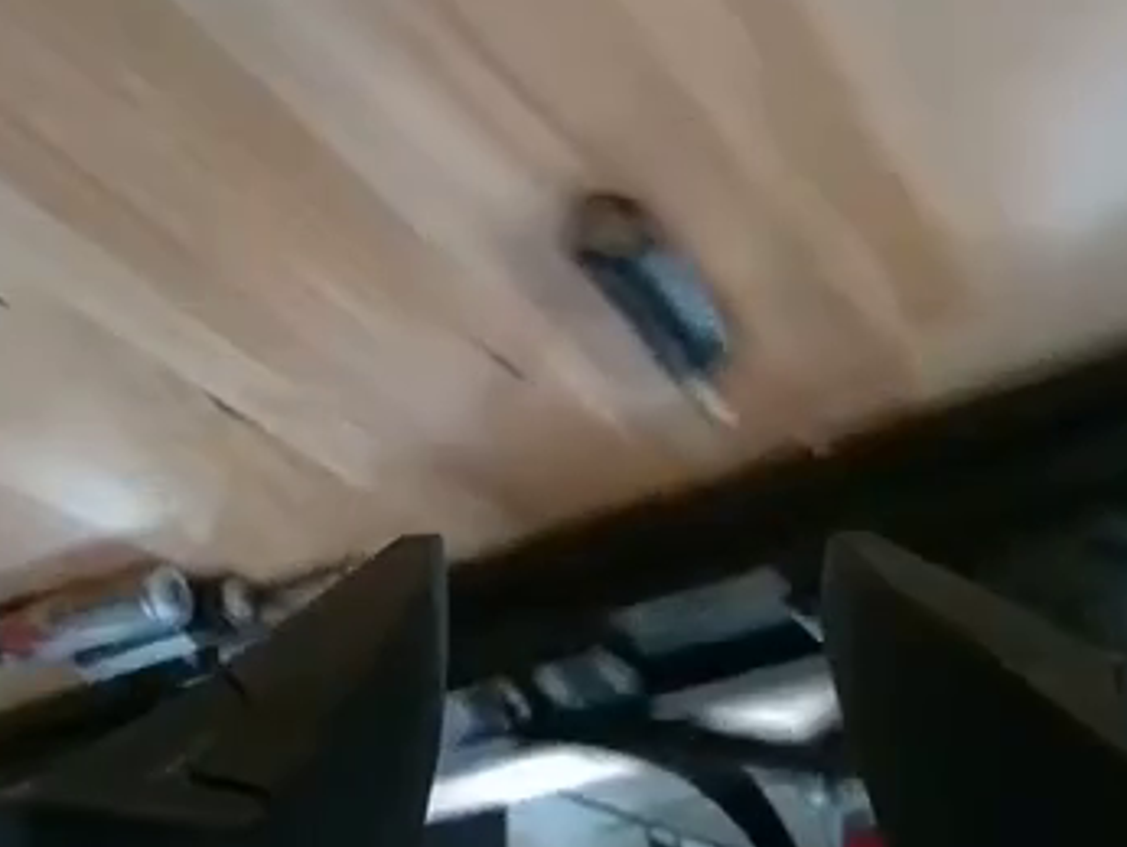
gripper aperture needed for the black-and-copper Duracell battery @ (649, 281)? 0.5 in.
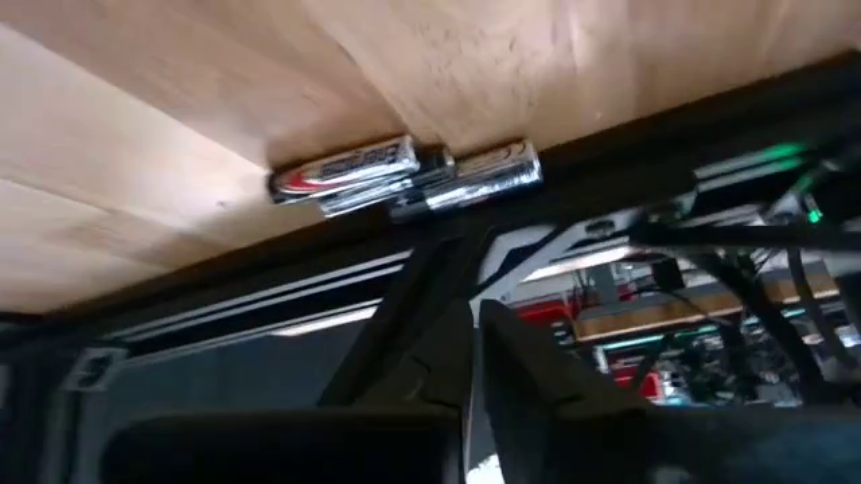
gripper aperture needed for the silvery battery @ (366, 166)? 0.4 in.
